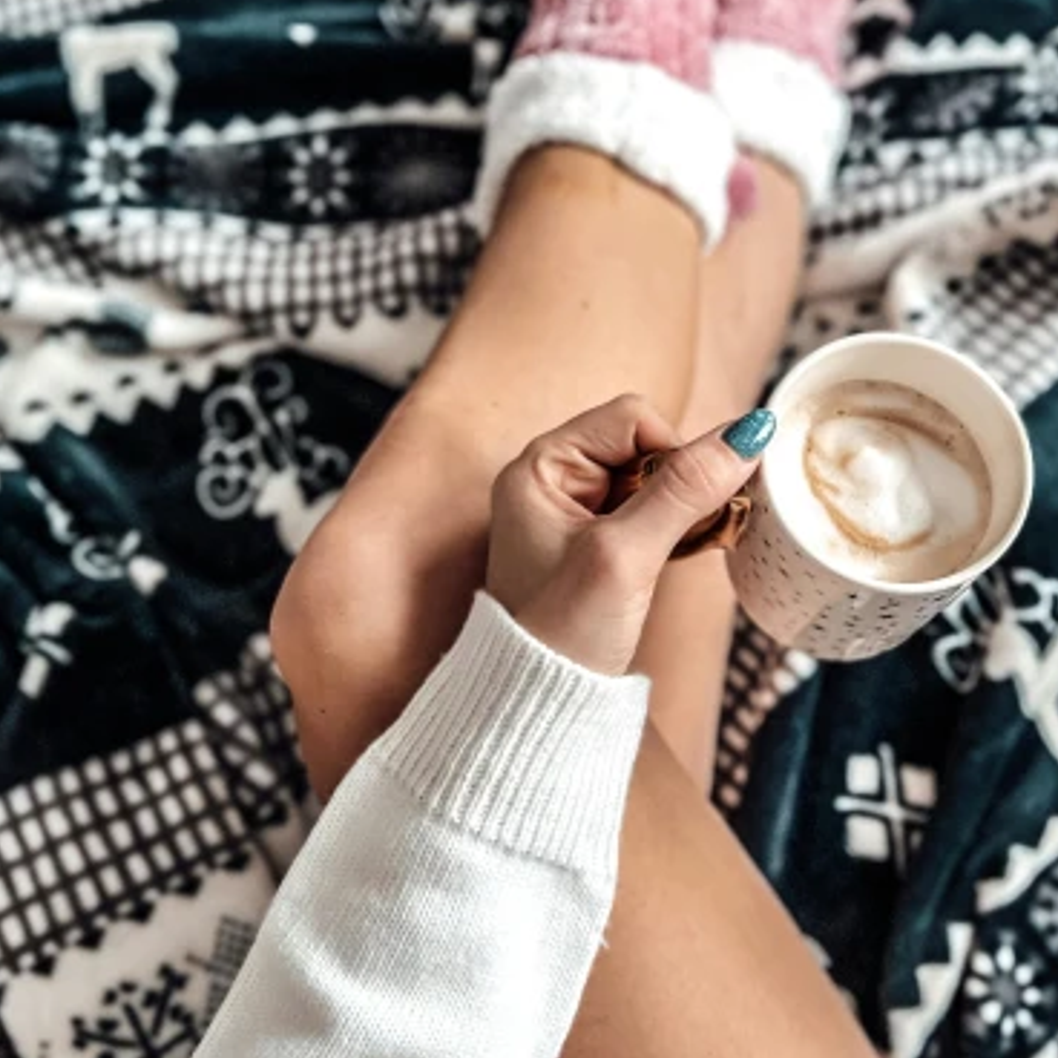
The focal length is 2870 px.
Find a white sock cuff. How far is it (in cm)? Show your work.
Position in the image: (610, 127)
Edge pixels: (490, 104), (734, 153)
Span in the image = sqrt((734 - 490)^2 + (153 - 104)^2) = 249 px
Actual span ≈ 10.6 cm
Distance from the camera = focal length * actual span / span in the image = 2870 * 10.6 / 249 = 122.2 cm
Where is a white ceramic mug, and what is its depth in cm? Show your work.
Position in the image: (835, 590)
Edge pixels: (792, 645), (964, 357)
Span in the image = sqrt((964 - 792)^2 + (645 - 357)^2) = 335 px
Actual span ≈ 11.3 cm
Distance from the camera = focal length * actual span / span in the image = 2870 * 11.3 / 335 = 96.8 cm
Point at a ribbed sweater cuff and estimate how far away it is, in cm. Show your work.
Position in the image: (521, 743)
Edge pixels: (429, 679), (619, 815)
Span in the image = sqrt((619 - 429)^2 + (815 - 679)^2) = 234 px
Actual span ≈ 8.0 cm
Distance from the camera = focal length * actual span / span in the image = 2870 * 8.0 / 234 = 98.1 cm
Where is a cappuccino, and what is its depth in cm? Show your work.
Position in the image: (881, 481)
Edge pixels: (780, 421), (984, 541)
Span in the image = sqrt((984 - 780)^2 + (541 - 421)^2) = 237 px
Actual span ≈ 8.0 cm
Distance from the camera = focal length * actual span / span in the image = 2870 * 8.0 / 237 = 96.9 cm
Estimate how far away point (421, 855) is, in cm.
97.3
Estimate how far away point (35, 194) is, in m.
1.304
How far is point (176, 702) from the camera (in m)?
1.196
